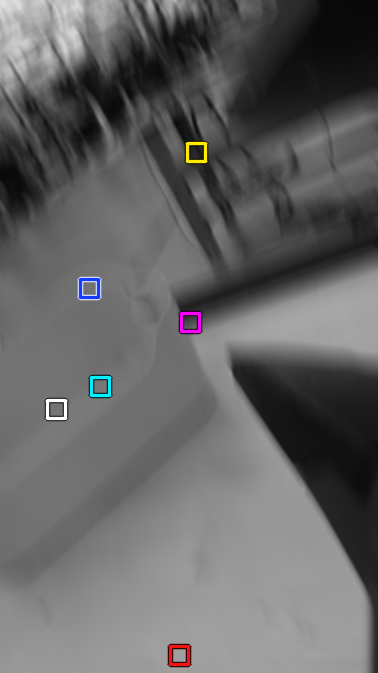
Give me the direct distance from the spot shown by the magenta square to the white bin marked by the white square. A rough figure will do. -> 5 inches
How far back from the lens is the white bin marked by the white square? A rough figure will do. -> 18 inches
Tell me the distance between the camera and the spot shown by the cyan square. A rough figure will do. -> 19 inches
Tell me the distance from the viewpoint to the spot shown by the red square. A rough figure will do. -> 10 inches
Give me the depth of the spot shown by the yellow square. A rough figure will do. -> 104 inches
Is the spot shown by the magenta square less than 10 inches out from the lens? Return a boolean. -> false
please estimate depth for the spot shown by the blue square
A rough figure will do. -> 18 inches
